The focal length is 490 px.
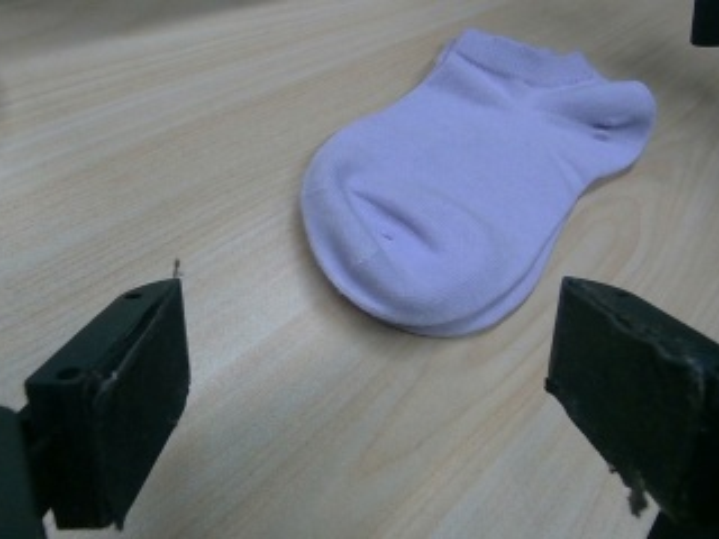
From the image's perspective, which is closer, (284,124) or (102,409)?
(102,409)

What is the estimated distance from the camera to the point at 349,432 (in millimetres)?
128

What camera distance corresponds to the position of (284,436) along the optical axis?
122mm

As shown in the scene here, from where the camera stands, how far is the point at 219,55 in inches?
7.60

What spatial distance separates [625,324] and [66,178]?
0.15 metres

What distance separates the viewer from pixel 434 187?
0.19 metres

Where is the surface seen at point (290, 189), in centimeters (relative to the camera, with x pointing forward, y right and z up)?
(16.8, -2.4, 2.8)

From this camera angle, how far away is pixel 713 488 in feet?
0.22

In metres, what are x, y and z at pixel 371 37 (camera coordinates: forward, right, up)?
(0.233, 0.006, 0.111)

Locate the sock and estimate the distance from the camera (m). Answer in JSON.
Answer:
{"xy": [468, 189], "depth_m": 0.193}

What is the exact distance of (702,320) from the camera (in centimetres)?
19.6

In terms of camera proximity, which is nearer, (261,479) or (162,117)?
(261,479)

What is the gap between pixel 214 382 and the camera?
4.87 inches

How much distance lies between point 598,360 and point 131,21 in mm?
202

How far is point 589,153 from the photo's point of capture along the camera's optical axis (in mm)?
226

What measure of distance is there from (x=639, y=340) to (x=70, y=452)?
0.08m

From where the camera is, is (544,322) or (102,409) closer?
(102,409)
